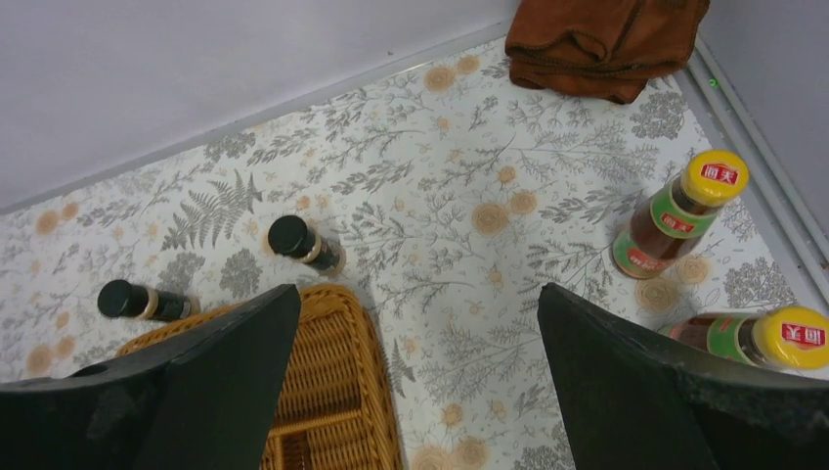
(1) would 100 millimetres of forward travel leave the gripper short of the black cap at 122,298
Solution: yes
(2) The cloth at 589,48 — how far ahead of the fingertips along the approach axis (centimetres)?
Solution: 37.0 centimetres
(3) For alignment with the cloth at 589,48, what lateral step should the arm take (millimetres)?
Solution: right 185 millimetres
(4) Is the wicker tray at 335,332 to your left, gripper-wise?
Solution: yes
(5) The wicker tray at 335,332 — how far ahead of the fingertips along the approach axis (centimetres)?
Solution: 13.6 centimetres
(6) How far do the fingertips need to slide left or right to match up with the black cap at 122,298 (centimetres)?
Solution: left 29.7 centimetres
